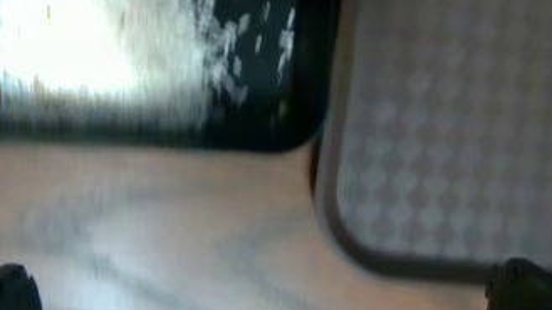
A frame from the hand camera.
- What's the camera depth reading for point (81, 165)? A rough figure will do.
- 27 cm.
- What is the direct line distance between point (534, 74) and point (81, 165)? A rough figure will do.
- 25 cm.
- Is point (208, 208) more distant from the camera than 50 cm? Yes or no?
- No.
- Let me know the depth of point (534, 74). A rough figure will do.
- 30 cm.
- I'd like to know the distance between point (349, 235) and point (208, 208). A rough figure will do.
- 8 cm.
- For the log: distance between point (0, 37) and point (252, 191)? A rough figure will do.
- 15 cm.
